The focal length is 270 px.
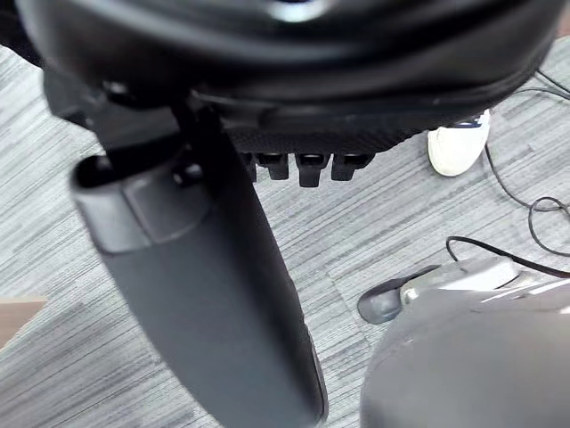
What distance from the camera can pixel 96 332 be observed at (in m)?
0.673

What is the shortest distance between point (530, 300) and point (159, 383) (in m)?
0.732

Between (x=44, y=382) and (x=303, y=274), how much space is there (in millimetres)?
749

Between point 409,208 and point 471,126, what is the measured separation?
18.8 centimetres

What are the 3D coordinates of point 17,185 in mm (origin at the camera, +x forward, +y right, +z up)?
(827, -856, 98)

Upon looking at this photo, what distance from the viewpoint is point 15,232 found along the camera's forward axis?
2.606 ft

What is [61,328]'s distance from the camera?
70.0 centimetres

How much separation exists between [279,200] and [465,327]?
547 mm

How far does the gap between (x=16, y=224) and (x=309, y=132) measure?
1.113 metres

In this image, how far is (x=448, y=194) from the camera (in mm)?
550

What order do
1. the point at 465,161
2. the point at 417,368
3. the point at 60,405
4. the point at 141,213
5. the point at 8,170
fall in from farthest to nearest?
the point at 8,170, the point at 60,405, the point at 465,161, the point at 417,368, the point at 141,213

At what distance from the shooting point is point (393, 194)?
1.876 ft

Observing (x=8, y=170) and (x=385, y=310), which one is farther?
(x=8, y=170)

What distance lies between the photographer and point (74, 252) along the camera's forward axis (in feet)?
2.394

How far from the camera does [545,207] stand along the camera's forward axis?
51.6cm

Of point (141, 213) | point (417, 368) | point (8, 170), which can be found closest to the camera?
point (141, 213)

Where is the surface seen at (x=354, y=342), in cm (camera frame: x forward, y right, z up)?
(54.0, 12.7, -25.2)

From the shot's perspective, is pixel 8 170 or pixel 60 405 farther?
pixel 8 170

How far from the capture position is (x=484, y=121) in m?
0.512

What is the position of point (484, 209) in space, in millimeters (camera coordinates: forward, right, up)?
(534, 383, 16)

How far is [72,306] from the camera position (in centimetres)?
70.3

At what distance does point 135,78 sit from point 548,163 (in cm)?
72.6

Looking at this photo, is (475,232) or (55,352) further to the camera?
(55,352)
